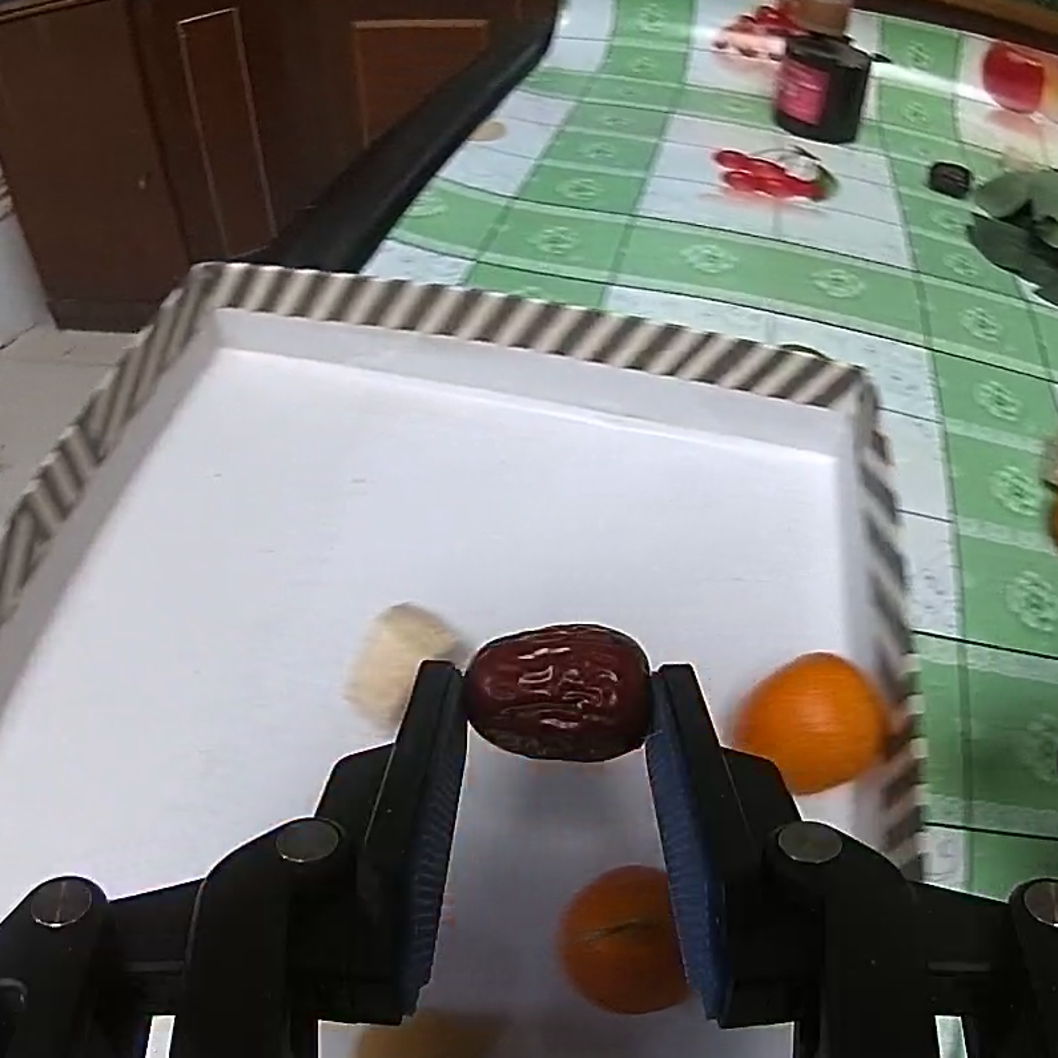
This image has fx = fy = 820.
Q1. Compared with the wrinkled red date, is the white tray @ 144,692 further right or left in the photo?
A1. Left

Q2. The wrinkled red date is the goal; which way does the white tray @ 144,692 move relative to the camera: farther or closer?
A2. Closer

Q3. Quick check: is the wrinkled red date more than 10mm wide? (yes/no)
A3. Yes

